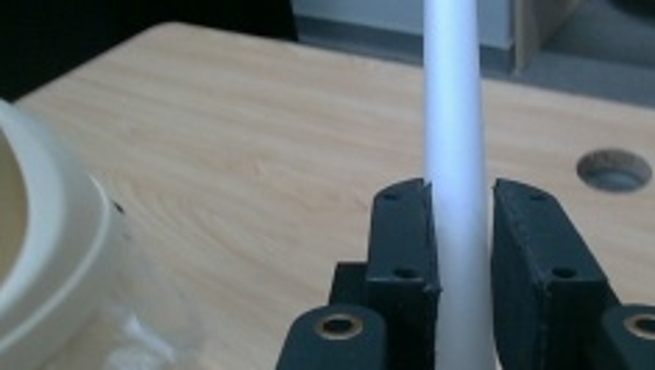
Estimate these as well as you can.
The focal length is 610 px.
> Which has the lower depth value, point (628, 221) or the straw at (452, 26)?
That would be the straw at (452, 26).
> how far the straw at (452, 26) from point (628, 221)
Looks like 11.5 inches.
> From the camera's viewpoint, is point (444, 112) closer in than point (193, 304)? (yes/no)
yes
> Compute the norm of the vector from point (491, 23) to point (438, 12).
64.0 inches or so.
